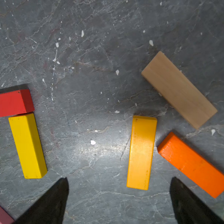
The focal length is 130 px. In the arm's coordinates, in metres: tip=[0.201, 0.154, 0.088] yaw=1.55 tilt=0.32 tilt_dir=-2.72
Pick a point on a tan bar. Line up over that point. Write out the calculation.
Tan bar: pixel (179, 90)
Where the gripper would land: (130, 146)
Gap right in the image ≈ 0.053 m
Gap up in the image ≈ 0.065 m
Image right, in the arm's axes = (cos(yaw), sin(yaw)) = (cos(1.55), sin(1.55)) = (0.021, 1.000)
Image up, in the arm's axes = (-sin(yaw), cos(yaw)) = (-1.000, 0.021)
Move = gap right × image right + gap up × image up = 0.053 × (0.021, 1.000) + 0.065 × (-1.000, 0.021) = (-0.064, 0.054) m
New position = tip + move = (0.201, 0.154) + (-0.064, 0.054) = (0.137, 0.208) m
Length of the move = √((-0.064)² + 0.054²) = 0.084 m
Lined up before the move (within 0.02 m)? 0.084 ≥ 0.02, so no
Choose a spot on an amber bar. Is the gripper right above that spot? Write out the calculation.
Amber bar: pixel (142, 153)
Where the gripper would land: (130, 146)
Gap right in the image ≈ 0.014 m
Gap up in the image ≈ -0.008 m
Image right, in the arm's axes = (cos(yaw), sin(yaw)) = (cos(1.55), sin(1.55)) = (0.021, 1.000)
Image up, in the arm's axes = (-sin(yaw), cos(yaw)) = (-1.000, 0.021)
Move = gap right × image right + gap up × image up = 0.014 × (0.021, 1.000) + (-0.008) × (-1.000, 0.021) = (0.008, 0.014) m
New position = tip + move = (0.201, 0.154) + (0.008, 0.014) = (0.209, 0.168) m
Length of the move = √(0.008² + 0.014²) = 0.016 m
Lined up (within 0.02 m)? 0.016 < 0.02, so yes
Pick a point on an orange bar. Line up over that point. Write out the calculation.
Orange bar: pixel (194, 165)
Where the gripper would land: (130, 146)
Gap right in the image ≈ 0.079 m
Gap up in the image ≈ -0.019 m
Image right, in the arm's axes = (cos(yaw), sin(yaw)) = (cos(1.55), sin(1.55)) = (0.021, 1.000)
Image up, in the arm's axes = (-sin(yaw), cos(yaw)) = (-1.000, 0.021)
Move = gap right × image right + gap up × image up = 0.079 × (0.021, 1.000) + (-0.019) × (-1.000, 0.021) = (0.021, 0.079) m
New position = tip + move = (0.201, 0.154) + (0.021, 0.079) = (0.222, 0.233) m
Length of the move = √(0.021² + 0.079²) = 0.082 m
Lined up before the move (within 0.02 m)? 0.082 ≥ 0.02, so no
